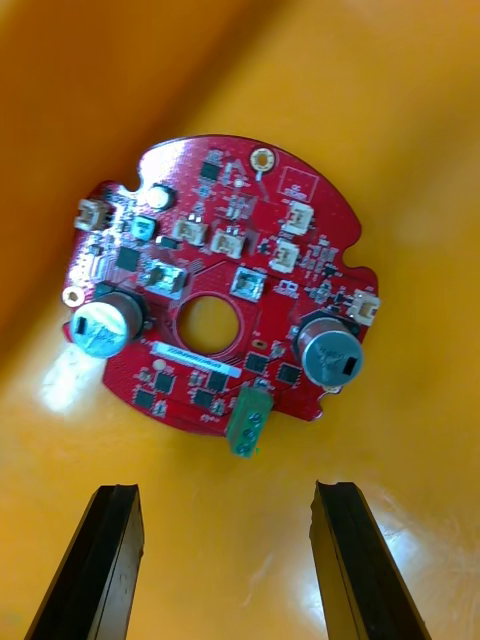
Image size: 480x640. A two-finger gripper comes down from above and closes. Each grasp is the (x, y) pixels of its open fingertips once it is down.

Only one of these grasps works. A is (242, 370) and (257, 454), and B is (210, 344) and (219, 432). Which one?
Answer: A

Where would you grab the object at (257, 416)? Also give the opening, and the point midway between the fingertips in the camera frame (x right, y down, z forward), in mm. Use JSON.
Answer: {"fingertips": [[201, 390], [293, 435]], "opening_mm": 32, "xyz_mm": [5, 32, 122]}

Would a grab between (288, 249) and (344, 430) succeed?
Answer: Yes

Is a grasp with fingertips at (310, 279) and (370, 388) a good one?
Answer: Yes

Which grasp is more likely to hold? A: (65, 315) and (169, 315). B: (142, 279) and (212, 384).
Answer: A

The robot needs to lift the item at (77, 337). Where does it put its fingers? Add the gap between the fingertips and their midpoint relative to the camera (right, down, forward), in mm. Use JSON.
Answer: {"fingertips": [[74, 266], [157, 365]], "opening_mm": 38, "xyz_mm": [-34, 2, 116]}

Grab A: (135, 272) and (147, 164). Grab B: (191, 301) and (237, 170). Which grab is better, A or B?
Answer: B

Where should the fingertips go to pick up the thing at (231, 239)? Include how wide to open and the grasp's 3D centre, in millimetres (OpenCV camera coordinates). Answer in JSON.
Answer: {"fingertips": [[196, 284], [223, 186]], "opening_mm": 28, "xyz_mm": [-6, -21, 111]}

